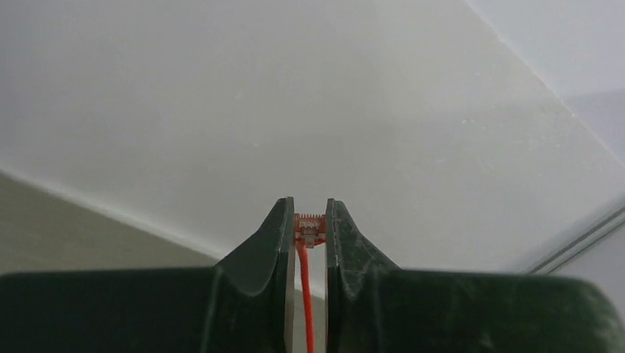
Operator: Is the point at (537, 253) nearer the camera than the point at (500, 131), or is it the reverse?
Robot: It looks like the point at (500, 131) is nearer.
Operator: Is the point at (318, 169) nearer the camera than the point at (369, 38), or is it the reverse?
Robot: It looks like the point at (369, 38) is nearer.
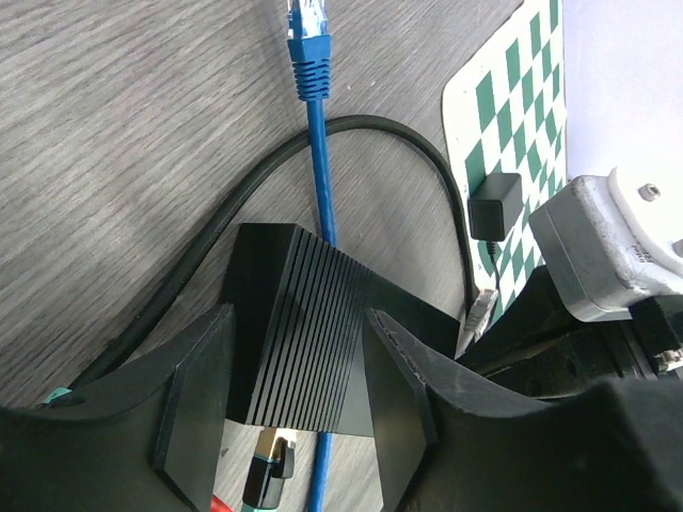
Operator: Is the point at (347, 181) nearer the camera than the point at (422, 24), or is it the reverse?
Robot: It looks like the point at (347, 181) is nearer.
Operator: Is the point at (581, 278) nearer the camera than the point at (66, 125), or is it the reverse?
Robot: It looks like the point at (66, 125) is nearer.
